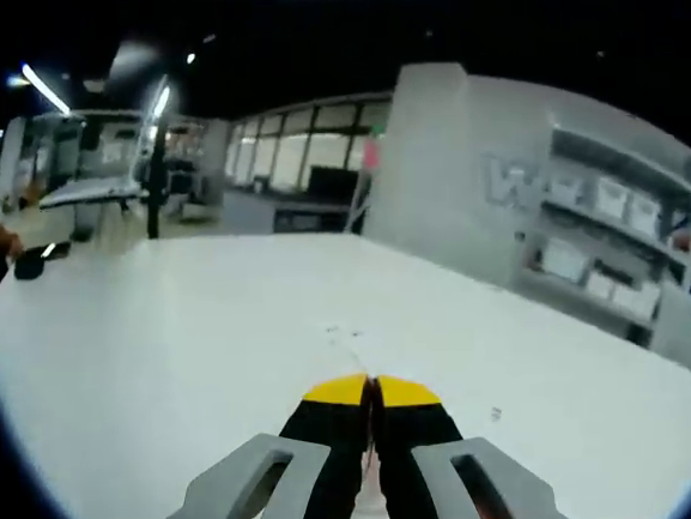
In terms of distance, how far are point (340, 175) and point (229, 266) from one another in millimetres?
3259

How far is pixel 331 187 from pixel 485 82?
2.532 m

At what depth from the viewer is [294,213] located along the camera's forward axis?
90.84 inches

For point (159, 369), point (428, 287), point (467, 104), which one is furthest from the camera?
point (467, 104)

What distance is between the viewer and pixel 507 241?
6.758 ft

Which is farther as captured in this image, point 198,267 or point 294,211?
point 294,211

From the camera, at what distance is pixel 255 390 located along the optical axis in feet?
0.676

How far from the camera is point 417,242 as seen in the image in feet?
8.979

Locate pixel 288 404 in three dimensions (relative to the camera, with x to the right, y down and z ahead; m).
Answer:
(-0.054, 0.131, 0.199)

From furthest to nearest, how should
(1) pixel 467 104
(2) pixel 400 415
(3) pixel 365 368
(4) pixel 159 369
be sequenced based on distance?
(1) pixel 467 104
(3) pixel 365 368
(4) pixel 159 369
(2) pixel 400 415

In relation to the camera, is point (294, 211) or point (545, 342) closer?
point (545, 342)

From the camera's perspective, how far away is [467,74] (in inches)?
80.33

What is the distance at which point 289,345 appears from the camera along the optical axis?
0.941 feet

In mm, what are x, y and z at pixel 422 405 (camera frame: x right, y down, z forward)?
(27, 54, 80)

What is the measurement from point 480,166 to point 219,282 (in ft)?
8.364

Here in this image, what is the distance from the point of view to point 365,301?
1.486 ft

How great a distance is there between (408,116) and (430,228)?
4.555ft

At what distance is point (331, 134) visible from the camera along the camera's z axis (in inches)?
151.51

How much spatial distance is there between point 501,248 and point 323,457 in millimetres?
2546

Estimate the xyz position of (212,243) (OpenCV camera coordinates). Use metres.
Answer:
(-0.339, -0.039, 0.581)

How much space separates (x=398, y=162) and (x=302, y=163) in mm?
2104

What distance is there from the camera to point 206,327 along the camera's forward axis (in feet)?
0.900

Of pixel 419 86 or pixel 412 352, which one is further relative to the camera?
pixel 419 86
